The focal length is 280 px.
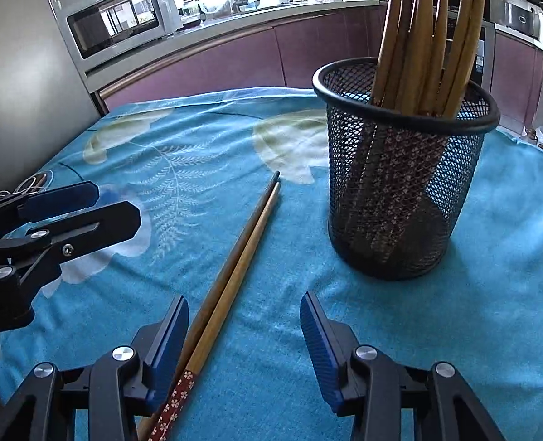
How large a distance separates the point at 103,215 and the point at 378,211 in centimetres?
12.0

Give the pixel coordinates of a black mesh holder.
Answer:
(403,186)

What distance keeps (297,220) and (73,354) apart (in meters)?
0.177

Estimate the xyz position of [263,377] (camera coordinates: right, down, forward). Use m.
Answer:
(-0.002, 0.075, 0.117)

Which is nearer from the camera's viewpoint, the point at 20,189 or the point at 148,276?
the point at 148,276

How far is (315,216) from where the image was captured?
0.185m

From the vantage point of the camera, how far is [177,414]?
4.16 inches

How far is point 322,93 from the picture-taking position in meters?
0.101

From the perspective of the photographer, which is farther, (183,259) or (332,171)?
(183,259)

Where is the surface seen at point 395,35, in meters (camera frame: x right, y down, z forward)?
(0.071, -0.102, 0.118)

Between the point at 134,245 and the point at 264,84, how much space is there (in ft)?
3.114

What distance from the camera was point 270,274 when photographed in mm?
159

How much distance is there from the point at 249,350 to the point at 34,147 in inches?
21.20

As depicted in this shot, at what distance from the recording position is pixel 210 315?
143 mm

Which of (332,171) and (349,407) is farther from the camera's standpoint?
(332,171)

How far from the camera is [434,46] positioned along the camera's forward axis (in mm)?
106

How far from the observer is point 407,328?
121mm

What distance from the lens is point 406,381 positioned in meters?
0.068
